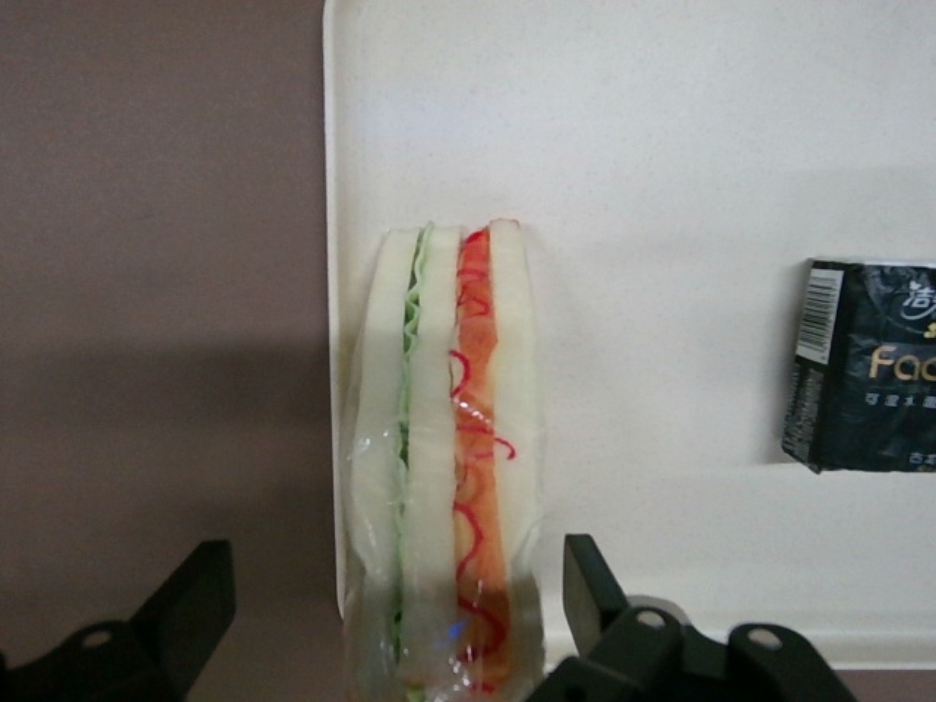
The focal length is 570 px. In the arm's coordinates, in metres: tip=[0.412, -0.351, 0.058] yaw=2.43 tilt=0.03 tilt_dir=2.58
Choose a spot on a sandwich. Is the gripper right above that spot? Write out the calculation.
Sandwich: at (446, 483)
Where the gripper would land: (429, 540)
Offset right in the image ≈ 0.005 m
Offset up in the image ≈ 0.026 m
Image right, in the arm's axes = (cos(yaw), sin(yaw)) = (cos(2.43), sin(2.43)) = (-0.757, 0.653)
Image up, in the arm's axes = (-sin(yaw), cos(yaw)) = (-0.653, -0.757)
Move = offset right × image right + offset up × image up = 0.005 × (-0.757, 0.653) + 0.026 × (-0.653, -0.757) = (-0.021, -0.016) m
Target = tip + move = (0.412, -0.351) + (-0.021, -0.016) = (0.391, -0.367) m
Distance to move = √((-0.021)² + (-0.016)²) = 0.026 m
Lined up (within 0.02 m)? 0.026 ≥ 0.02, so no
